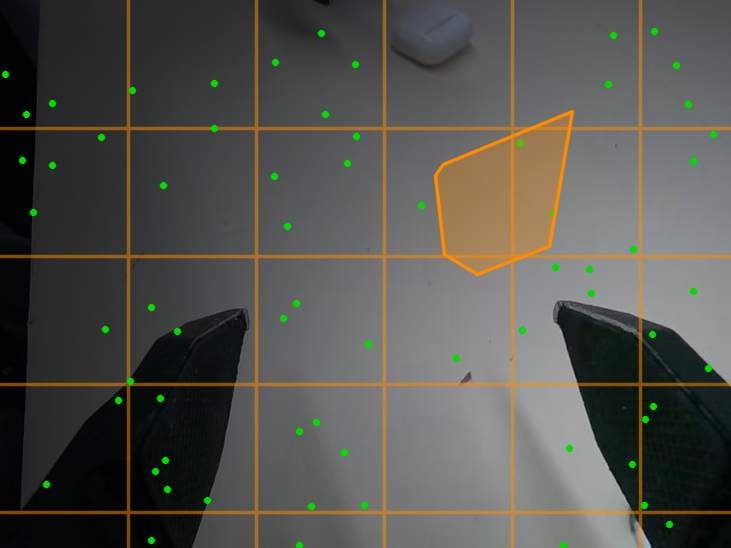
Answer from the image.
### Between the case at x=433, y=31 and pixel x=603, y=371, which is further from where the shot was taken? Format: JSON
{"answer": "case at x=433, y=31"}

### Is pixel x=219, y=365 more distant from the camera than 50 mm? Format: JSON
{"answer": true}

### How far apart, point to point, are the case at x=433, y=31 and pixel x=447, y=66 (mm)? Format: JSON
{"answer_mm": 29}

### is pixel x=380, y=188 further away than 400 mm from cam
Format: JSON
{"answer": false}

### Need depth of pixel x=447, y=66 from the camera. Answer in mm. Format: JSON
{"answer_mm": 300}

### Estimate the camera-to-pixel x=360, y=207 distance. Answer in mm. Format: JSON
{"answer_mm": 227}

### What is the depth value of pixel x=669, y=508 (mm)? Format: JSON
{"answer_mm": 66}

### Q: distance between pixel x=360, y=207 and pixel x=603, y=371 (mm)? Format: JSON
{"answer_mm": 160}

